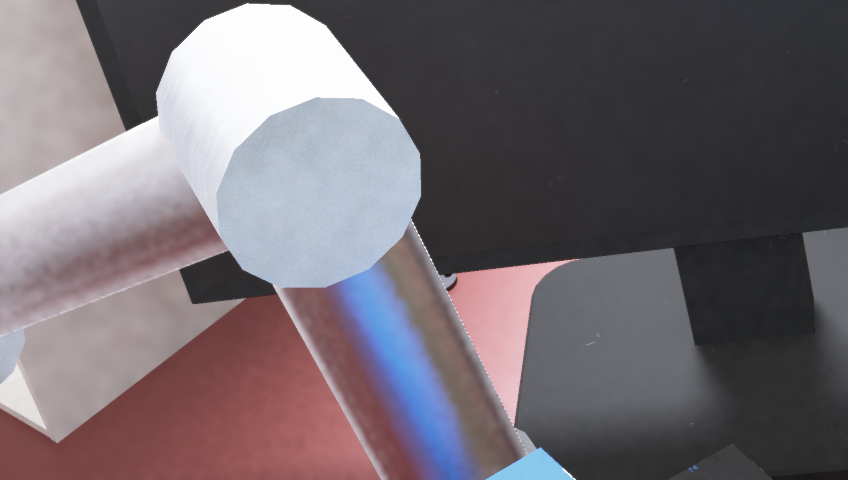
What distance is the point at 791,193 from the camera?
37.13 inches

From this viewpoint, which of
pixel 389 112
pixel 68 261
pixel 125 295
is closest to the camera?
pixel 389 112

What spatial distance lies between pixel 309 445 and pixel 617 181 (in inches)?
8.05

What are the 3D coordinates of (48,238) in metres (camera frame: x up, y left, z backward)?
(0.001, 0.130, -0.757)

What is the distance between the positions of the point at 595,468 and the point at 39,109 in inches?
12.10

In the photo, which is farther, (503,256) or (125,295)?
(125,295)

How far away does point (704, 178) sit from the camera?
944 millimetres

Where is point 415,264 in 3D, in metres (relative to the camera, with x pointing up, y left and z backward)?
(-0.008, 0.003, -0.698)

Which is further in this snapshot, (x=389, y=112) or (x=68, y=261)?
(x=68, y=261)

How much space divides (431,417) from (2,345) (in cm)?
23.2

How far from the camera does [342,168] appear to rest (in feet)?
2.13

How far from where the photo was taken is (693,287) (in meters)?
0.99

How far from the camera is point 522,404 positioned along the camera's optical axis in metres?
1.01

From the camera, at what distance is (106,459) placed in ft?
3.50

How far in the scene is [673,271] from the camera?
1.06 meters

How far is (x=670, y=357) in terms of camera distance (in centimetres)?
101.1

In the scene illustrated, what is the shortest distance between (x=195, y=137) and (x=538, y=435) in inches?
14.56

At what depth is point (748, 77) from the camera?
91.1 cm

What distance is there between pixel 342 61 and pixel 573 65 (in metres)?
0.26

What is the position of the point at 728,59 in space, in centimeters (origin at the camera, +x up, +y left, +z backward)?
(7.5, -12.6, -90.7)

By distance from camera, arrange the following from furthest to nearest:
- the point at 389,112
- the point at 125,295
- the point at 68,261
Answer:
the point at 125,295
the point at 68,261
the point at 389,112

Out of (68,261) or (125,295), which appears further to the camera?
(125,295)

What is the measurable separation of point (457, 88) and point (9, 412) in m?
0.33
